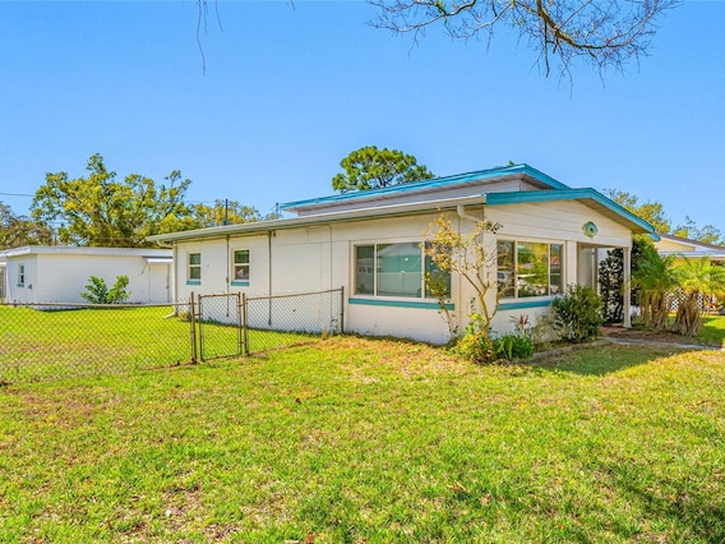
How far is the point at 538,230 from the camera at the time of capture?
927cm

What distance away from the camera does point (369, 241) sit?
9852 millimetres

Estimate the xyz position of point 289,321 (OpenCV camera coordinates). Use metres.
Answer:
(-1.88, 1.26, 11.72)

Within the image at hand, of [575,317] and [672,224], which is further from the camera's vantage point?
[672,224]

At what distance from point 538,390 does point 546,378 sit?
74cm

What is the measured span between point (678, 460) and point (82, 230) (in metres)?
35.3

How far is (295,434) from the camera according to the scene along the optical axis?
13.7 ft

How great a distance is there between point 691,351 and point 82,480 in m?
9.45

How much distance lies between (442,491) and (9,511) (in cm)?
279

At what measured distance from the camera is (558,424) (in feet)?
14.3

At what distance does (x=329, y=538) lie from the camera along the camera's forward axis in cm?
261

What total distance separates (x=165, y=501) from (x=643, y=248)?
13527mm

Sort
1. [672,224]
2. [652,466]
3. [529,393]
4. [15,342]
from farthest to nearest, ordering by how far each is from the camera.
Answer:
[672,224]
[15,342]
[529,393]
[652,466]

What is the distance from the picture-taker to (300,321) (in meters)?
11.4

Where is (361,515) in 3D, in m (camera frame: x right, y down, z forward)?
(0.00, 1.52, 2.83)

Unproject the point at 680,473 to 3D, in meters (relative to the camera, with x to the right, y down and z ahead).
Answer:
(2.38, 1.50, 3.31)

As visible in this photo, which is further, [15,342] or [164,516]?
[15,342]

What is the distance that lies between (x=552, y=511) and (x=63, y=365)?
729cm

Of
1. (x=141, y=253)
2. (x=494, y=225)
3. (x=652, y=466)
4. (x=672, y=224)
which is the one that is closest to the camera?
(x=652, y=466)

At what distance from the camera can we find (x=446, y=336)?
8579 millimetres

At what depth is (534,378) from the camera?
247 inches

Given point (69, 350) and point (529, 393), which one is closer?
point (529, 393)

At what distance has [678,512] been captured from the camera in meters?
2.80
